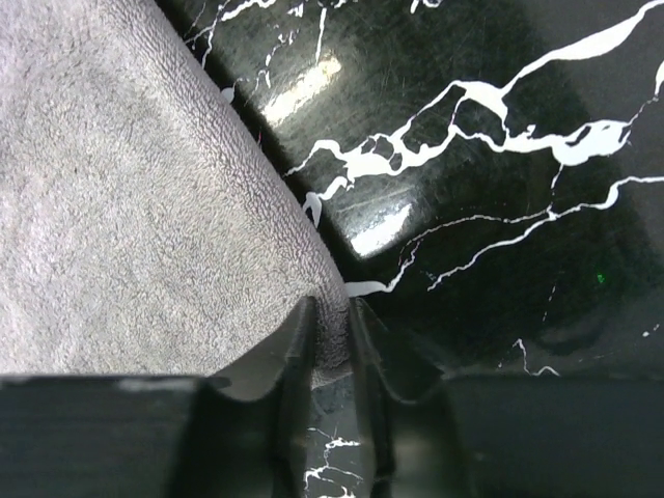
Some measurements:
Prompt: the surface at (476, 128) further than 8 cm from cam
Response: Yes.

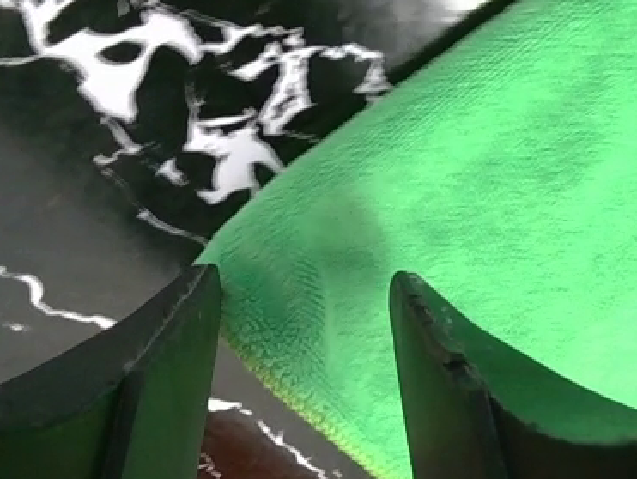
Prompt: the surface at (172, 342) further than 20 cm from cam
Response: No.

